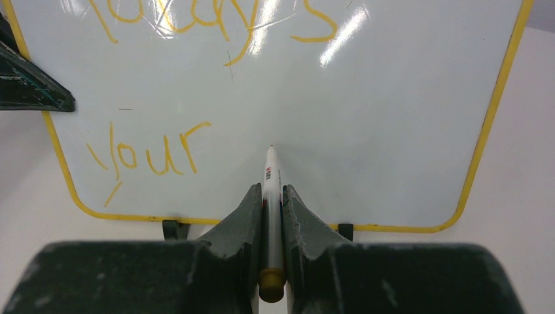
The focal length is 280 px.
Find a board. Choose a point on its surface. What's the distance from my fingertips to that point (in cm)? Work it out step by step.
Where the fingertips would meet: pixel (273, 189), depth ≈ 15.0 cm
Board: pixel (357, 82), depth ≈ 20.3 cm
Forward = object depth - fingertip depth = 20.3 - 15.0 = 5.3 cm
Right of the fingertips ≈ 6.0 cm
Down from the fingertips ≈ -7.1 cm
Straight-line distance = sqrt(forward^2 + right^2 + down^2) = sqrt(5.3^2 + 6.0^2 + (-7.1)^2) = 10.7 cm
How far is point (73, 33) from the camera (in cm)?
20.3
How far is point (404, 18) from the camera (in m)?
0.184
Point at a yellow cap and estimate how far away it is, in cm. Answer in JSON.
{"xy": [272, 275], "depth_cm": 8.6}
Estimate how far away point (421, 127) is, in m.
0.213
